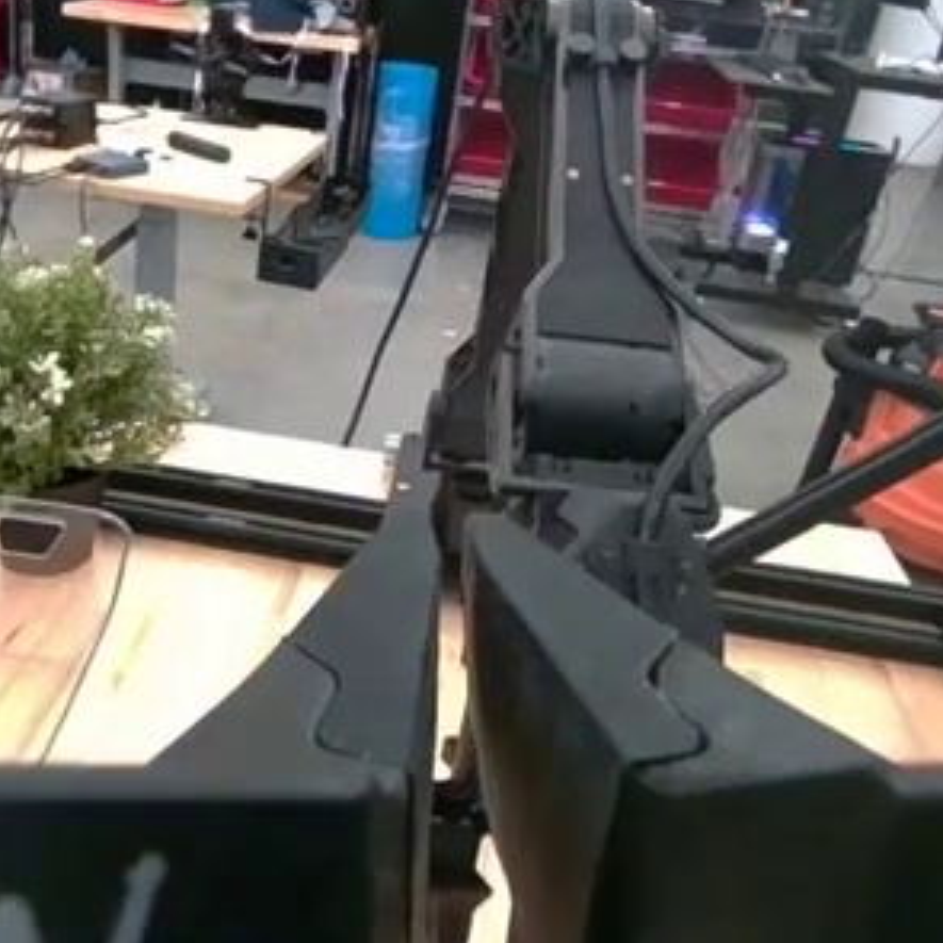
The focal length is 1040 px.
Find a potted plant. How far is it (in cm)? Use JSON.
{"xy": [39, 397], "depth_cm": 61.7}
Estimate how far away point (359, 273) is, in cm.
394.0
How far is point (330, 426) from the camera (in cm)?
278.1
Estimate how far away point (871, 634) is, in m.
0.729
